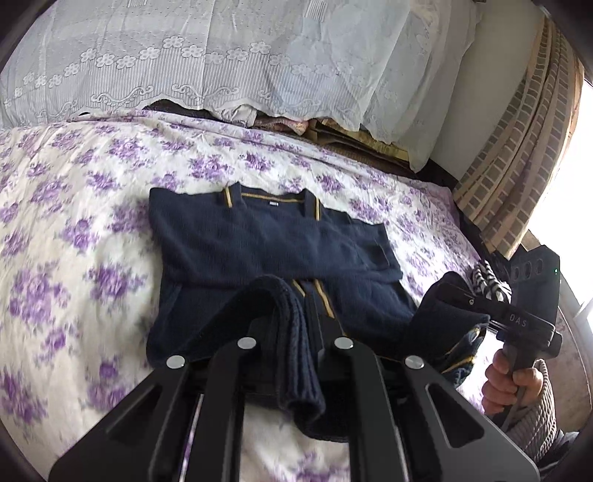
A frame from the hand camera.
sensor-to-pixel [147, 312] distance ... 15.9 cm.
Distance (pixel [157, 360], pixel [186, 211]) ... 17.4 cm.
depth difference (pixel [186, 211] farther than pixel [334, 372]) ... 18.4 cm.
